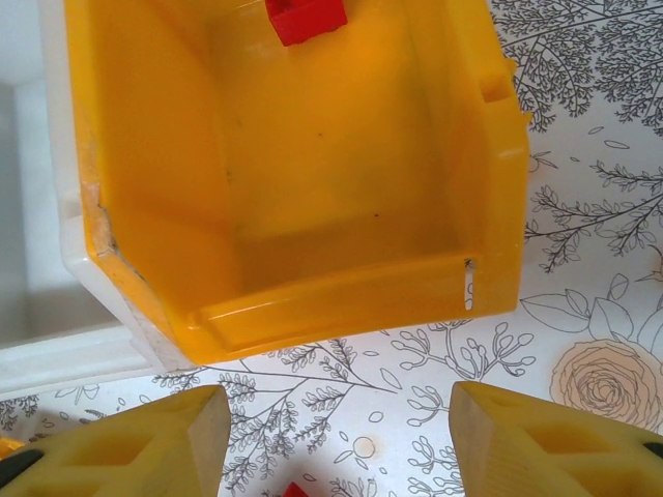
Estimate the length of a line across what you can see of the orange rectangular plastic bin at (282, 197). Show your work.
True size ≈ 12.2 cm
Edges: (82, 185), (528, 153)
Size in pixels = sqrt((528 - 82)^2 + (185 - 153)^2) = 447 px
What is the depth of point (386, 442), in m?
0.168
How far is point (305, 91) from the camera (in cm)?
18.7
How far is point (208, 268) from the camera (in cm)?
15.6
